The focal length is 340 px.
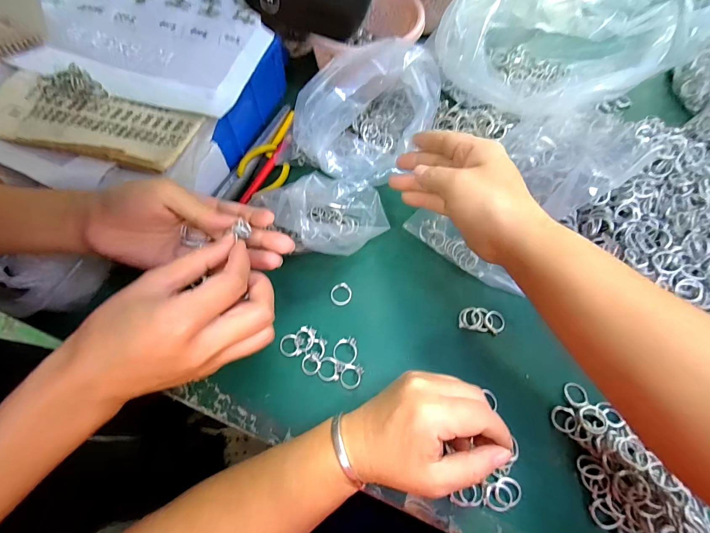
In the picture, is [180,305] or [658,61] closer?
[180,305]

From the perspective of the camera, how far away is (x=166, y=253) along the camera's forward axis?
253mm

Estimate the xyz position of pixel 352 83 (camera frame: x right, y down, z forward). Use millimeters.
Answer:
(-3, -184, 340)

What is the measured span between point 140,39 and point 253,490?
1.461ft

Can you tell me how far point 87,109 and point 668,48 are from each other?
562 millimetres

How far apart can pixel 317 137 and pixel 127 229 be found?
190mm

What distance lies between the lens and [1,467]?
7.00 inches

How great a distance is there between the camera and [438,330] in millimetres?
336

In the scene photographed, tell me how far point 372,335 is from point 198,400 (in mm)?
171

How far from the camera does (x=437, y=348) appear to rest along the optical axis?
328 millimetres

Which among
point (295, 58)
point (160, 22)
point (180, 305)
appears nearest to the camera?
point (180, 305)

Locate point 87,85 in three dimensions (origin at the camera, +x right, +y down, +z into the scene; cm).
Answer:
(-25.5, -17.2, 32.2)

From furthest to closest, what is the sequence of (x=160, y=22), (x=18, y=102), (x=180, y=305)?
1. (x=160, y=22)
2. (x=18, y=102)
3. (x=180, y=305)

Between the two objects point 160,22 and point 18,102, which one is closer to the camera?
point 18,102

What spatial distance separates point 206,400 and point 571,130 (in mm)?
469

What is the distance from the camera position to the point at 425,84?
1.202ft

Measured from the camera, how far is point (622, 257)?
0.307 metres

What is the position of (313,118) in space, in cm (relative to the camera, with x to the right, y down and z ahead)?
(-4.2, -15.0, 34.2)

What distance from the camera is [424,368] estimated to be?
0.320 m

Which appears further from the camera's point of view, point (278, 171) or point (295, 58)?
point (295, 58)

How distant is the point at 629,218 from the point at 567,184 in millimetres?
63

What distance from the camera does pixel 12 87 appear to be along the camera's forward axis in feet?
1.057

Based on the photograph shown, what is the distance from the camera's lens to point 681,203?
0.322m
